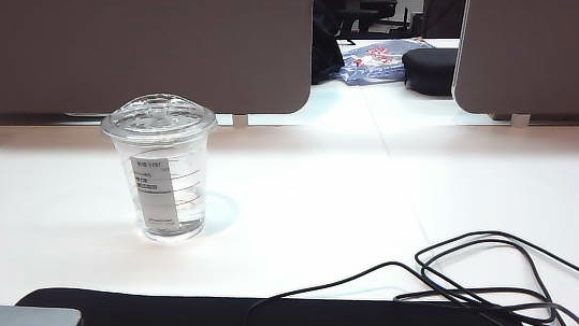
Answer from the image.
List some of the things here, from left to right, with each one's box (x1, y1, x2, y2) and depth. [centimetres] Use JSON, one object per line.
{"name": "clear plastic cup", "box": [101, 94, 216, 242], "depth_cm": 39.2}
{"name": "clear plastic bag", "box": [335, 39, 432, 85], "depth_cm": 100.2}
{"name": "black pouch", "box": [402, 48, 458, 96], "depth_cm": 87.3}

